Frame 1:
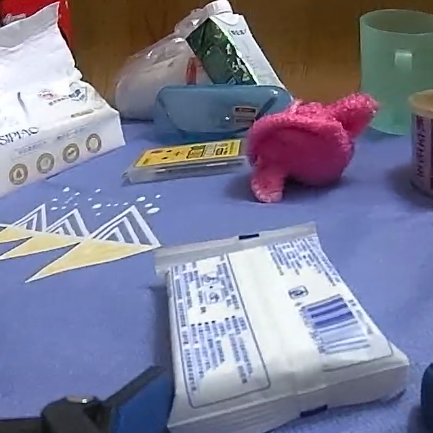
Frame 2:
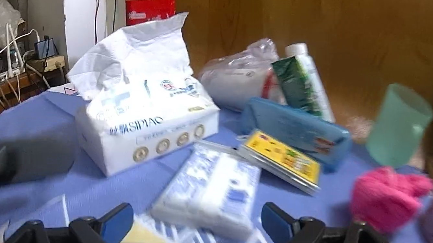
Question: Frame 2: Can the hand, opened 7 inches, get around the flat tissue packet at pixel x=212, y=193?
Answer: Yes

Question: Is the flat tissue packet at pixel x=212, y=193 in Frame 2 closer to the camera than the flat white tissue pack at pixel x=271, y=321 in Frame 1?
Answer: No

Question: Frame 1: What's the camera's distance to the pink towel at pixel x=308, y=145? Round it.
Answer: Around 12 inches

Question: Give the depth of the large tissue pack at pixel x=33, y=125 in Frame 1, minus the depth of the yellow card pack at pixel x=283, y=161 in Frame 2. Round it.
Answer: 6 inches

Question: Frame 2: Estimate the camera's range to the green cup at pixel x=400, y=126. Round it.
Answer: Around 9 inches

